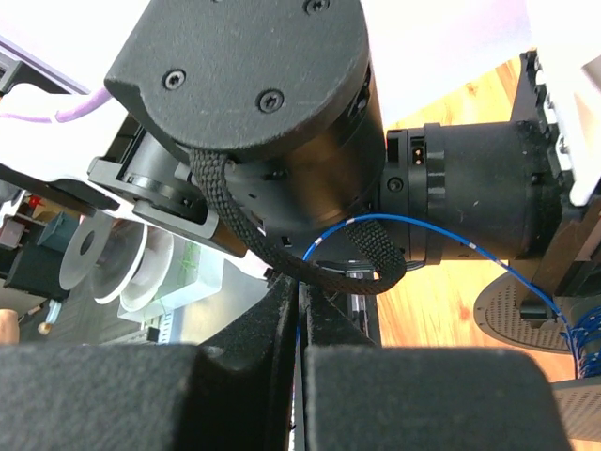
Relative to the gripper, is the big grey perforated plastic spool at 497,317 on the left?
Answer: nope
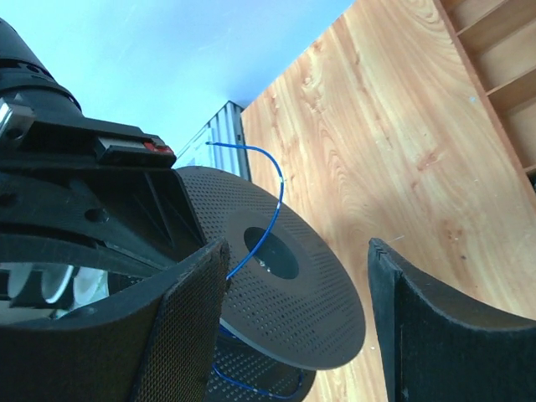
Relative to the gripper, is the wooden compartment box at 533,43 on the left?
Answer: nope
